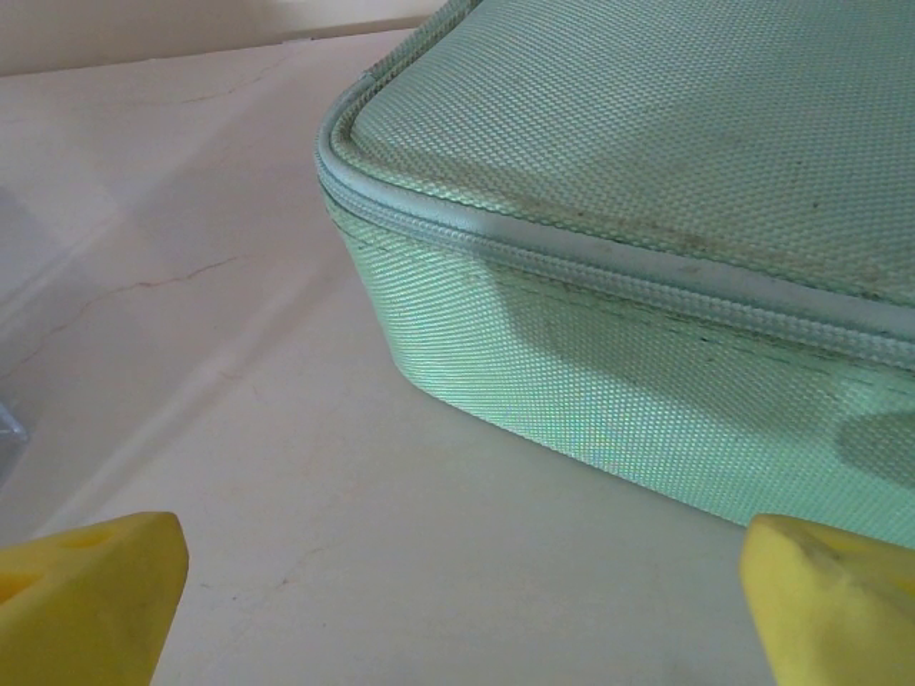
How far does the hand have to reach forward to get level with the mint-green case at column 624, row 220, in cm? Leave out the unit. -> 3.5
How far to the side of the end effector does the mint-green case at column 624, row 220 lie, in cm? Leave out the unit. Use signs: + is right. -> 3.0
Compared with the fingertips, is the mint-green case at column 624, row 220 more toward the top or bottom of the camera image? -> top
